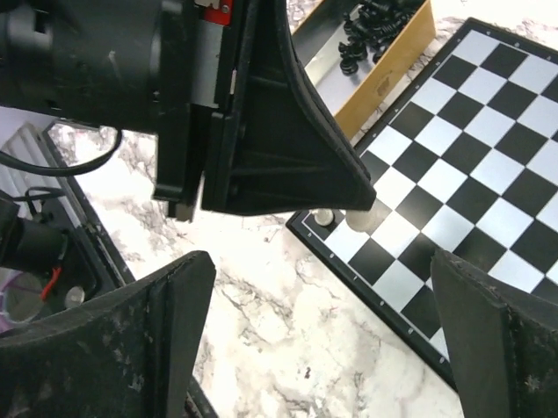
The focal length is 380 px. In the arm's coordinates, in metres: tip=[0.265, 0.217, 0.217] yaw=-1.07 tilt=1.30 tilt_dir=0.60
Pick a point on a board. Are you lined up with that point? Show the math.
Board: at (532, 158)
Where the gripper would land if lowered vertically: (406, 318)
Offset right in the picture ≈ 0.116 m
Offset up in the picture ≈ 0.122 m
Picture right, in the arm's axes = (cos(yaw), sin(yaw)) = (cos(-1.07), sin(-1.07)) = (0.480, -0.877)
Picture up, in the arm's axes = (-sin(yaw), cos(yaw)) = (0.877, 0.480)
Move = offset right · picture right + offset up · picture up = 0.116 · (0.480, -0.877) + 0.122 · (0.877, 0.480) = (0.163, -0.043) m
New position = tip + move = (0.265, 0.217) + (0.163, -0.043) = (0.428, 0.174) m
Distance to move = √(0.163² + (-0.043)²) = 0.169 m
Lined up (within 0.02 m)? 0.169 ≥ 0.02, so no
